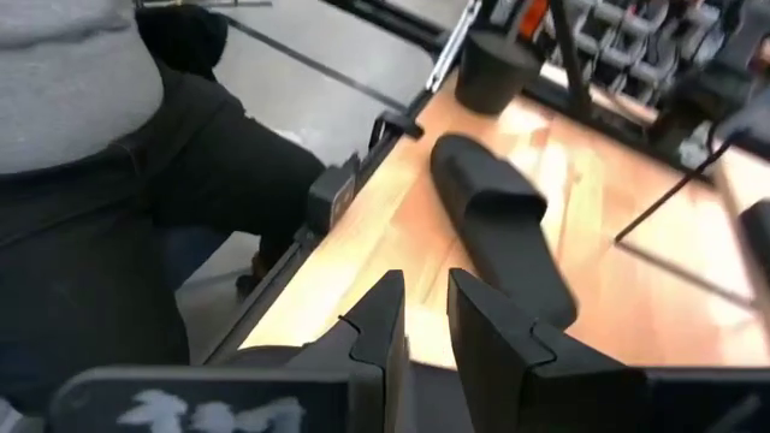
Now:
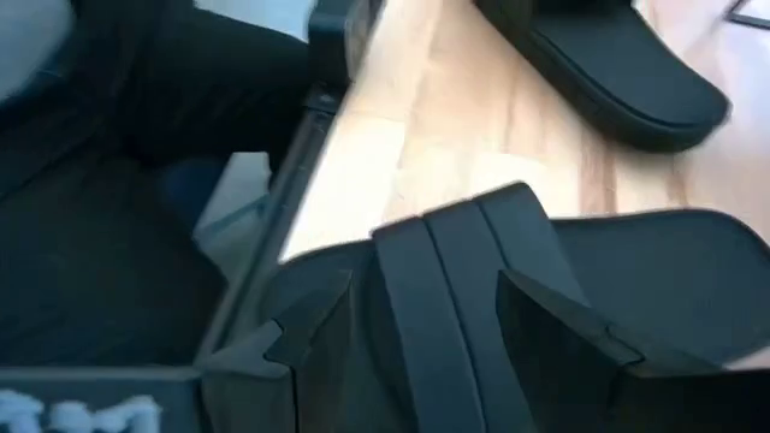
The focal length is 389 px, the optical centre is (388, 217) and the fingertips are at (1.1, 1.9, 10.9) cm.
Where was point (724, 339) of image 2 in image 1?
out of view
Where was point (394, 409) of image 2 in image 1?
out of view
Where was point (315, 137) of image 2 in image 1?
[293, 259]
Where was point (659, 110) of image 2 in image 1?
[530, 303]
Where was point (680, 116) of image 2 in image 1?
[543, 310]
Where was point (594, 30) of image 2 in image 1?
[507, 235]
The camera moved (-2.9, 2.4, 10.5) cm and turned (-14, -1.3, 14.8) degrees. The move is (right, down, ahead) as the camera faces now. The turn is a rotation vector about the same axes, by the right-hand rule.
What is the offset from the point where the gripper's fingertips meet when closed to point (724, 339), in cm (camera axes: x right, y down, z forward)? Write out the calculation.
In image 1: out of view, so can't triangulate
Depth by eye ~ 18.9 cm
Right of the camera ~ 16.6 cm
Down from the camera ~ 6.0 cm
Offset = (right, down, depth) - fingertips = (16.6, 6.0, 18.9) - (1.1, 1.9, 10.9) = (15.5, 4.1, 8.0) cm
Between the fingers? no
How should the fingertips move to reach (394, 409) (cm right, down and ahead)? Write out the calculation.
In image 1: out of view, so can't triangulate
Depth by eye ~ 17.0 cm
Right of the camera = (x - centre x) * depth / focal length = (394 - 388) * 17.0 / 389 = 0.3 cm
Down from the camera = (y - centre y) * depth / focal length = (409 - 217) * 17.0 / 389 = 8.4 cm
Offset = (right, down, depth) - fingertips = (0.3, 8.4, 17.0) - (1.1, 1.9, 10.9) = (-0.8, 6.5, 6.1) cm
Between the fingers? no
